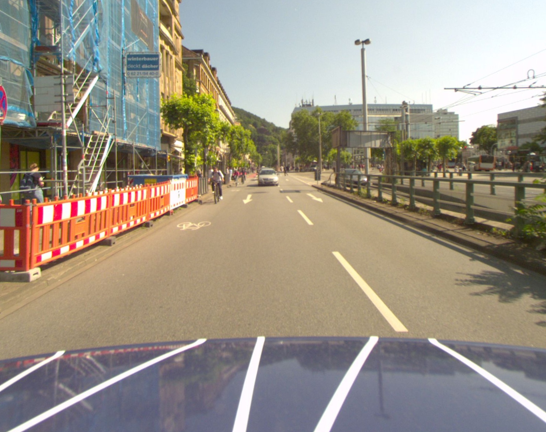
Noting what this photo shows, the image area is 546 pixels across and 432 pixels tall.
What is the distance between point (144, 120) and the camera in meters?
16.3

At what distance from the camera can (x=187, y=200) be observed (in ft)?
44.4

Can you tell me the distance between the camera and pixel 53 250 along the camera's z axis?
6.92 m

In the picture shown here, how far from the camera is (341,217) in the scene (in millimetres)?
10363

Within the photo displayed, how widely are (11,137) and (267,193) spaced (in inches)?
502

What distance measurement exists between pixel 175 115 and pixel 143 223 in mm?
12909

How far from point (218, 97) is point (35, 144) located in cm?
5296

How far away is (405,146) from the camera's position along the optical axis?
41.3m

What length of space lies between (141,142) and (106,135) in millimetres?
3784

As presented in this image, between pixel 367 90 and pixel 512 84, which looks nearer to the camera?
pixel 512 84

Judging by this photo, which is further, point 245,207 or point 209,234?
point 245,207

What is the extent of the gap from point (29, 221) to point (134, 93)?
1218cm

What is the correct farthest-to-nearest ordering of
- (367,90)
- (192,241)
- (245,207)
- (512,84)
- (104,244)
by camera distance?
(367,90), (512,84), (245,207), (192,241), (104,244)

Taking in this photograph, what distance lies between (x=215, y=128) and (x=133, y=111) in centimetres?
821

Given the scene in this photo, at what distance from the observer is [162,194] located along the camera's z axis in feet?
32.5

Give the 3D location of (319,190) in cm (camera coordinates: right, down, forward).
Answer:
(306, -181, 2254)

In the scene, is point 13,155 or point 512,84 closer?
point 13,155

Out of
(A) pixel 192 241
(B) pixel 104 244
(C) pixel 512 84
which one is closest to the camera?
(B) pixel 104 244

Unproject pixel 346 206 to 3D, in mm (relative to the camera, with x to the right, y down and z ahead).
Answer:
(2836, -424, 13336)

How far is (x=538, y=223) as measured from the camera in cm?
569

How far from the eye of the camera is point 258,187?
26.4 m

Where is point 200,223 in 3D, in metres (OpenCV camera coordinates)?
(-2.31, 0.22, 10.56)

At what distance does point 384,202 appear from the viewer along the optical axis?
13191mm
